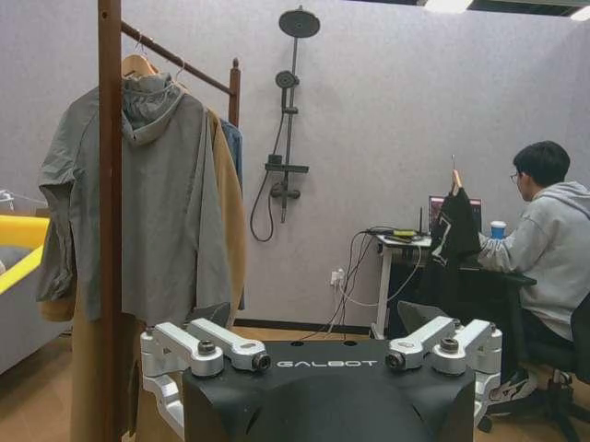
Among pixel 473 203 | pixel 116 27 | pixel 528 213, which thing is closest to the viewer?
pixel 116 27

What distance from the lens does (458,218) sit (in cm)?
152.4

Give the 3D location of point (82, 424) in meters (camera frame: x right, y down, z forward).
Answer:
(-0.666, 0.618, 1.122)

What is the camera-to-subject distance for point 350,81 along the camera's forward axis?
7.748 ft

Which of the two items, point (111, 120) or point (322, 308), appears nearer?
point (111, 120)

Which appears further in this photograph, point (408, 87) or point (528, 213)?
point (408, 87)

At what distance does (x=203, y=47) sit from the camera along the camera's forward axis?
7.651 ft

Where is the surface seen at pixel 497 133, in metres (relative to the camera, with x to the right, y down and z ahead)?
(1.337, -0.613, 2.406)

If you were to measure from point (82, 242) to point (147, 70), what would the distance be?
50.9 centimetres

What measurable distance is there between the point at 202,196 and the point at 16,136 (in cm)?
221.2

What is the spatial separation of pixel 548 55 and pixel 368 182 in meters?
1.42

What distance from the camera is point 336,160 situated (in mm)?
2425

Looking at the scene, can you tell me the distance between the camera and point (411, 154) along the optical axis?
2420mm

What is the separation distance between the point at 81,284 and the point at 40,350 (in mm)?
1380

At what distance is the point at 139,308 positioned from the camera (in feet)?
3.48

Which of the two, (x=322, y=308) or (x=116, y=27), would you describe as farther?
(x=322, y=308)

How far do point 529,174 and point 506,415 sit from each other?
1.15m

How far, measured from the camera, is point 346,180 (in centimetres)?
244.0

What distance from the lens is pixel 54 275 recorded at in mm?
1083

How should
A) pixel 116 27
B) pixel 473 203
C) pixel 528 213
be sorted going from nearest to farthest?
pixel 116 27
pixel 528 213
pixel 473 203

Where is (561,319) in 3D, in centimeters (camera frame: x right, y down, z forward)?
(104.8, 36.9, 142.5)

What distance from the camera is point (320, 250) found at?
2.50 metres

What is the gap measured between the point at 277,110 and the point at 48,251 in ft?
5.54
